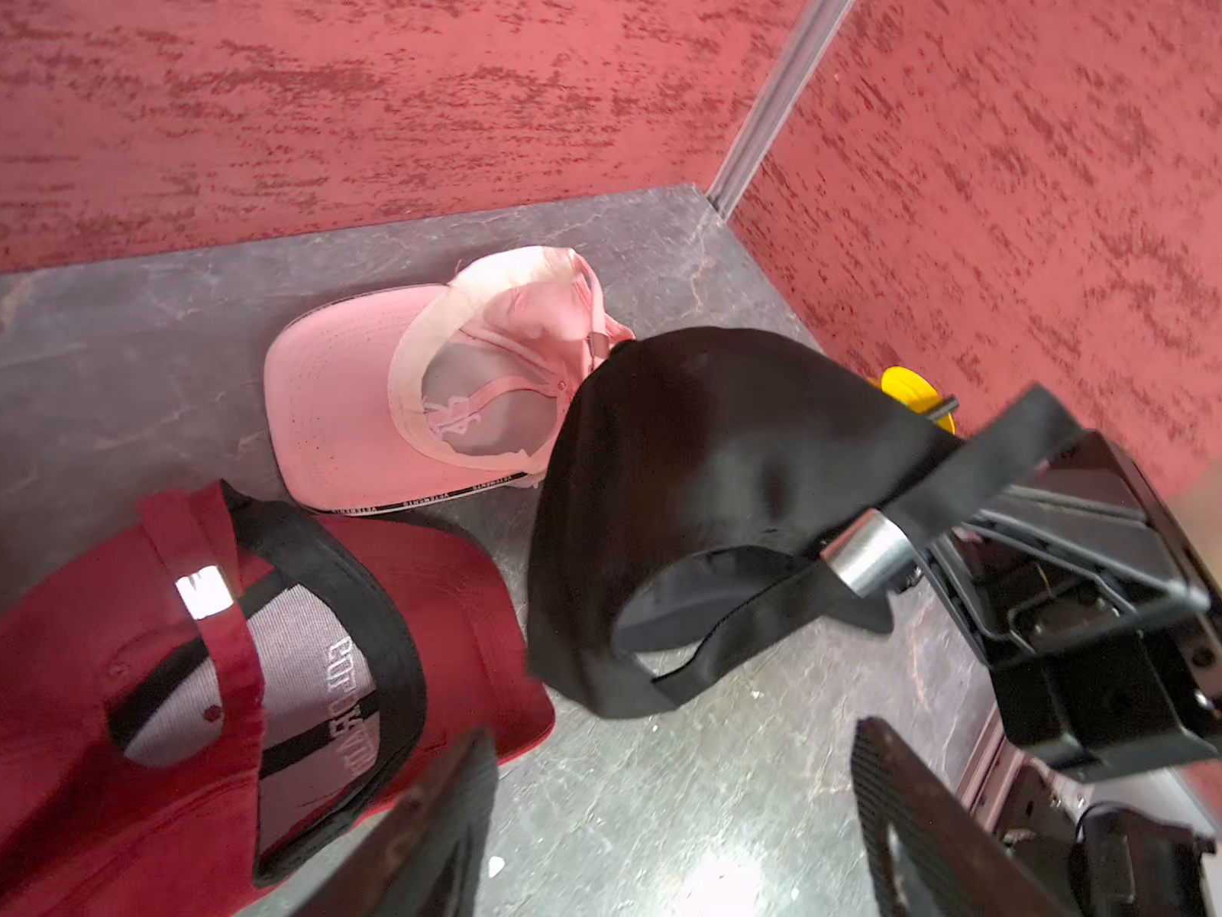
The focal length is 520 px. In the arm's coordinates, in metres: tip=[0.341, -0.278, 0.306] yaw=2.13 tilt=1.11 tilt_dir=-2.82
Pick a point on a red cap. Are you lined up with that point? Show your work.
Red cap: at (65, 714)
Spot straight below the gripper: (474, 797)
Gap right in the picture ~ -0.178 m
Gap up in the picture ~ 0.024 m
Picture right, in the arm's axes = (cos(yaw), sin(yaw)) = (cos(2.13), sin(2.13)) = (-0.531, 0.848)
Picture up, in the arm's axes = (-sin(yaw), cos(yaw)) = (-0.848, -0.531)
Move = gap right * picture right + gap up * picture up = -0.178 * (-0.531, 0.848) + 0.024 * (-0.848, -0.531) = (0.074, -0.164) m
New position = tip + move = (0.341, -0.278) + (0.074, -0.164) = (0.415, -0.442) m
Length of the move = sqrt(0.074**2 + (-0.164)**2) = 0.180 m
Lined up (within 0.02 m)? 0.180 >= 0.02, so no
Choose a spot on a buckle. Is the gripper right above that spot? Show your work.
Buckle: at (859, 552)
Spot straight below the gripper: (474, 797)
Gap right in the picture ~ 0.059 m
Gap up in the picture ~ 0.048 m
Picture right, in the arm's axes = (cos(yaw), sin(yaw)) = (cos(2.13), sin(2.13)) = (-0.531, 0.848)
Picture up, in the arm's axes = (-sin(yaw), cos(yaw)) = (-0.848, -0.531)
Move = gap right * picture right + gap up * picture up = 0.059 * (-0.531, 0.848) + 0.048 * (-0.848, -0.531) = (-0.072, 0.025) m
New position = tip + move = (0.341, -0.278) + (-0.072, 0.025) = (0.269, -0.253) m
Length of the move = sqrt((-0.072)**2 + 0.025**2) = 0.076 m
Lined up (within 0.02 m)? 0.076 >= 0.02, so no
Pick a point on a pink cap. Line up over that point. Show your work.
Pink cap: at (342, 413)
Spot straight below the gripper: (474, 797)
Gap right in the picture ~ -0.140 m
Gap up in the picture ~ 0.222 m
Picture right, in the arm's axes = (cos(yaw), sin(yaw)) = (cos(2.13), sin(2.13)) = (-0.531, 0.848)
Picture up, in the arm's axes = (-sin(yaw), cos(yaw)) = (-0.848, -0.531)
Move = gap right * picture right + gap up * picture up = -0.140 * (-0.531, 0.848) + 0.222 * (-0.848, -0.531) = (-0.114, -0.237) m
New position = tip + move = (0.341, -0.278) + (-0.114, -0.237) = (0.227, -0.515) m
Length of the move = sqrt((-0.114)**2 + (-0.237)**2) = 0.263 m
Lined up before moving (within 0.02 m)? 0.263 >= 0.02, so no
